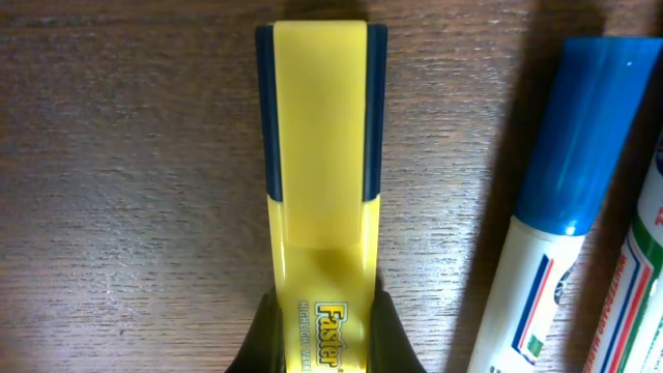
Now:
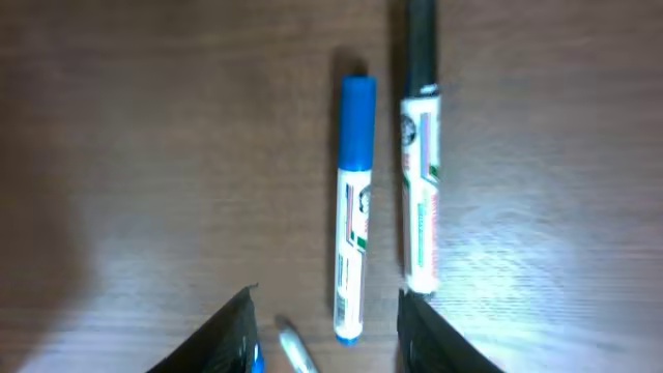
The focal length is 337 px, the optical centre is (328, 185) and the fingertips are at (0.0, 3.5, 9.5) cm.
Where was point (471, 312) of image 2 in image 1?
out of view
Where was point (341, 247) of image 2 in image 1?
[498, 353]
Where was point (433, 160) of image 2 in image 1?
out of view
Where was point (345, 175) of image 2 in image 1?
[544, 241]
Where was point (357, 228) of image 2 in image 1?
[538, 326]
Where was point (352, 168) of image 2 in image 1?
[560, 228]
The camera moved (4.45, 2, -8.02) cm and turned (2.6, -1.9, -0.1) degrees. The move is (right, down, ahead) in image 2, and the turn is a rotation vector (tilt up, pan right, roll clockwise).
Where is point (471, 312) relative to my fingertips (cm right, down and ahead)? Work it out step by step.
In image 1: out of view, so can't triangulate
Depth: about 18.8 cm
Right of the camera = (x - centre x) * depth / focal length = (471 - 328) * 18.8 / 337 = 8.0 cm
Down from the camera = (y - centre y) * depth / focal length = (312 - 185) * 18.8 / 337 = 7.1 cm
Offset = (right, down, depth) - fingertips = (8.0, 7.1, 18.8) - (0.0, 3.5, 9.5) = (8.0, 3.6, 9.3) cm
Would closing now pinch that exact spot? no
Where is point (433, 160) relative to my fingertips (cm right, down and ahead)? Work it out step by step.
In image 1: out of view, so can't triangulate
Depth: about 14.2 cm
Right of the camera = (x - centre x) * depth / focal length = (433 - 328) * 14.2 / 337 = 4.4 cm
Down from the camera = (y - centre y) * depth / focal length = (160 - 185) * 14.2 / 337 = -1.1 cm
Offset = (right, down, depth) - fingertips = (4.4, -1.1, 14.2) - (0.0, 3.5, 9.5) = (4.4, -4.6, 4.7) cm
Would closing now pinch that exact spot? no
